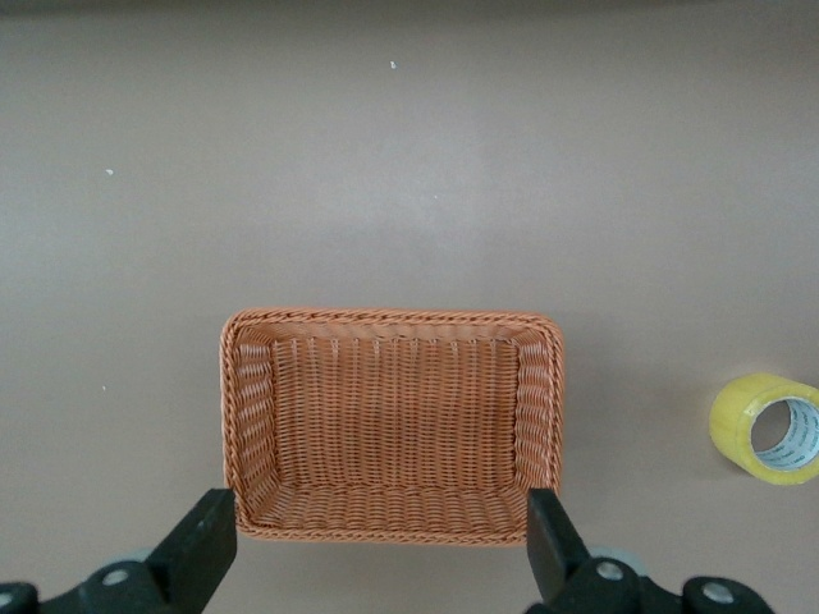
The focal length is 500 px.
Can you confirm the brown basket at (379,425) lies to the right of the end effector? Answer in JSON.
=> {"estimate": false}
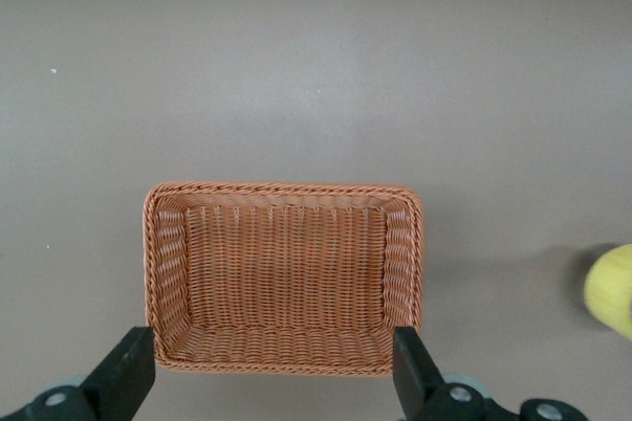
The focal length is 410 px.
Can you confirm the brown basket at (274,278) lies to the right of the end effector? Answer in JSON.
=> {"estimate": false}
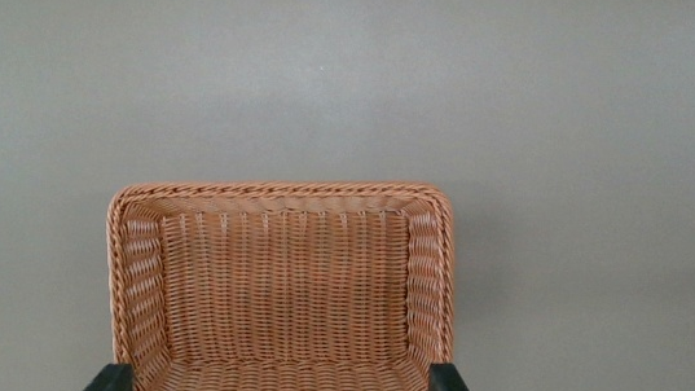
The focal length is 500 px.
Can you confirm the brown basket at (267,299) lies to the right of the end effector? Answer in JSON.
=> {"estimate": false}
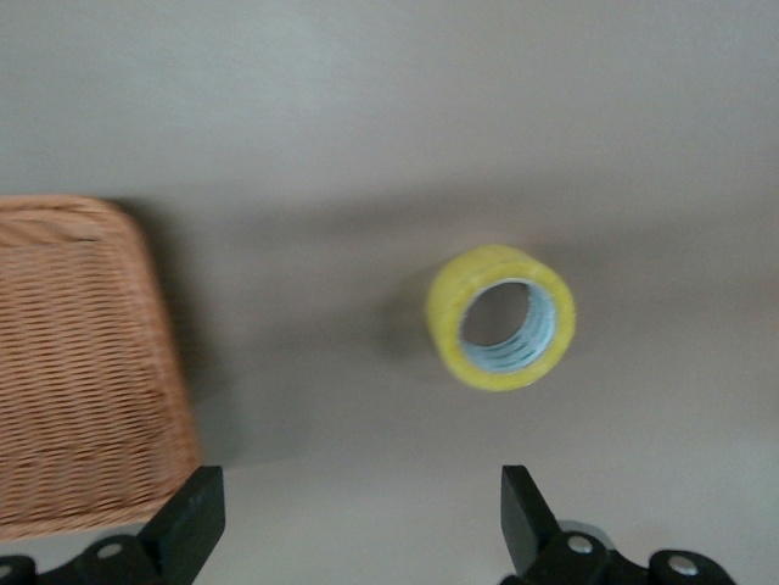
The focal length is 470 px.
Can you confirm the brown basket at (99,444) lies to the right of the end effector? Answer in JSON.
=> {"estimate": false}
